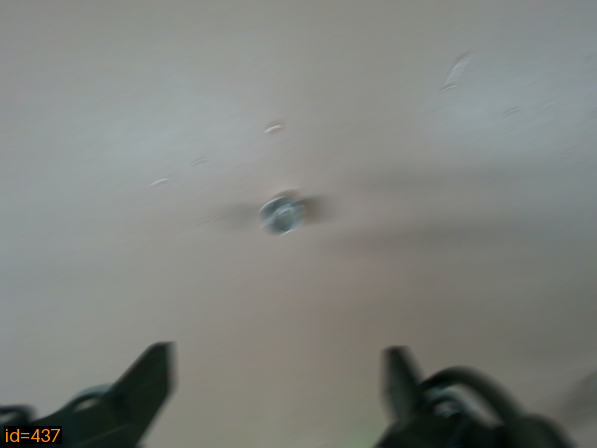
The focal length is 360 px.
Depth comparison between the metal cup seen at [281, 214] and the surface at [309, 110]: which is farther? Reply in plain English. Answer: Of the metal cup seen at [281, 214] and the surface at [309, 110], the more remote from the camera is the surface at [309, 110].
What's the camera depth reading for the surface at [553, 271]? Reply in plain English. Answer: The depth at the surface at [553, 271] is 0.615m.
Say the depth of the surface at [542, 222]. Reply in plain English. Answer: The distance from the camera to the surface at [542, 222] is 0.598m.
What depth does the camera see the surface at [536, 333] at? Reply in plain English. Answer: The image puts the surface at [536, 333] at a depth of 0.638m.
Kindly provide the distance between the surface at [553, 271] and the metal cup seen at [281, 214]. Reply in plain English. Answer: The real-world distance between the surface at [553, 271] and the metal cup seen at [281, 214] is approximately 0.486m.
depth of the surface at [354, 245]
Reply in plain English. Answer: The surface at [354, 245] lies at roughly 0.608m from the camera.
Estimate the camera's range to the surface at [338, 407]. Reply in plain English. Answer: Judging by eye, the surface at [338, 407] is 0.670m from the camera.
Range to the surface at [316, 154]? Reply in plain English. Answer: The image puts the surface at [316, 154] at a depth of 0.578m.
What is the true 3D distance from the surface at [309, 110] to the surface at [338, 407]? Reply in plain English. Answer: From the surface at [309, 110] to the surface at [338, 407] it is 0.531m.
